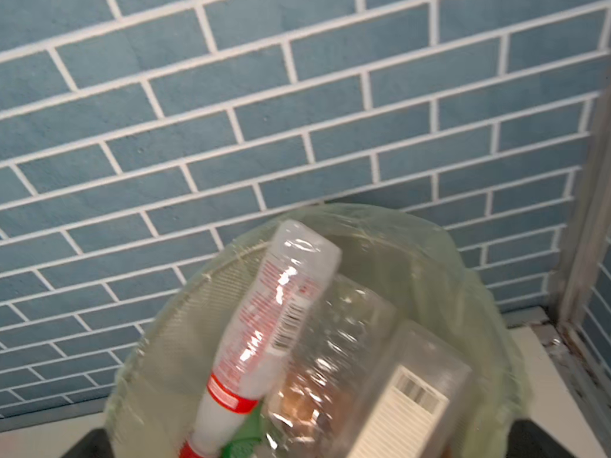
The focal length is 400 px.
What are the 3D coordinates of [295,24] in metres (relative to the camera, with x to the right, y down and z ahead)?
(-0.008, -0.158, 0.324)

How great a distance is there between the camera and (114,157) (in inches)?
15.13

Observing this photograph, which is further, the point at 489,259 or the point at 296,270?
the point at 489,259

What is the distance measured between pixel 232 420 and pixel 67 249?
280 mm

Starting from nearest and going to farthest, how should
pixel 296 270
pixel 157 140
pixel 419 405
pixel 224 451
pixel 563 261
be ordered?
pixel 419 405
pixel 296 270
pixel 224 451
pixel 157 140
pixel 563 261

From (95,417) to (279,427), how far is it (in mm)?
441

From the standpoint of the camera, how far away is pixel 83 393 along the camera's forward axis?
0.643m

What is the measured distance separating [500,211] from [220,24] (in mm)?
367

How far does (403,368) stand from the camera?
0.254 metres

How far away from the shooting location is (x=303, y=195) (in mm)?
435

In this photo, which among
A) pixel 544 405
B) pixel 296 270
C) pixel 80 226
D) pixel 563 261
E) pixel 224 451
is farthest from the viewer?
pixel 563 261

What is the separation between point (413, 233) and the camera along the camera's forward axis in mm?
317

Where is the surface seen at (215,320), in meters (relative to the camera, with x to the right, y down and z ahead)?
(-0.080, 0.077, 0.359)

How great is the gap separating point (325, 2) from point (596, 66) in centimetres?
26.7

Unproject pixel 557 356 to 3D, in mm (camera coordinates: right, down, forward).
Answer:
(343, 162, 544)

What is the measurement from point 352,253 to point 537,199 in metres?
0.266

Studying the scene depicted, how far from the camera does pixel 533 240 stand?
51.1 cm

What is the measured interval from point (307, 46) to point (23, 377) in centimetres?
61.4

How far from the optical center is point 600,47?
0.361 m

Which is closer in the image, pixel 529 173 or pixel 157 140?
pixel 157 140

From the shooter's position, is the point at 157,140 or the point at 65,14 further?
the point at 157,140

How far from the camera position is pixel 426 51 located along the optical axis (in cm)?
34.9

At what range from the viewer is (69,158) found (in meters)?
0.381
